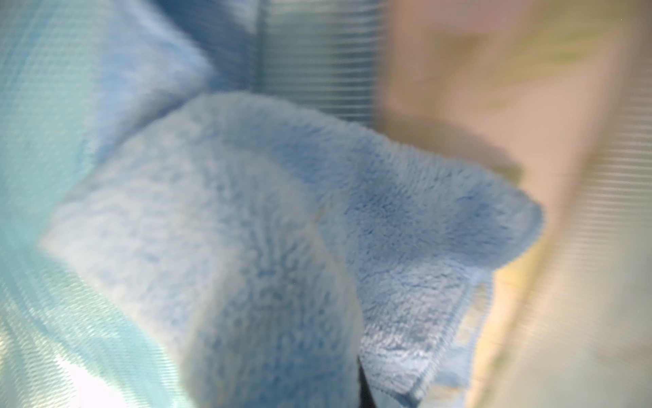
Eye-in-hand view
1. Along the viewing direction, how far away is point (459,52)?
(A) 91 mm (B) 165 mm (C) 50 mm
A
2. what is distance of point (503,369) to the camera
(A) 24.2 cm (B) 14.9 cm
B
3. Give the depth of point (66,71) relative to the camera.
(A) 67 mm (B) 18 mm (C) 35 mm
A
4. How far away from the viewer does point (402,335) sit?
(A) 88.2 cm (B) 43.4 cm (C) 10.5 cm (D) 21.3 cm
C
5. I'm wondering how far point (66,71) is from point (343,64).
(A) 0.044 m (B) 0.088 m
B
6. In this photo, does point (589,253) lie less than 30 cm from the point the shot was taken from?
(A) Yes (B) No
A
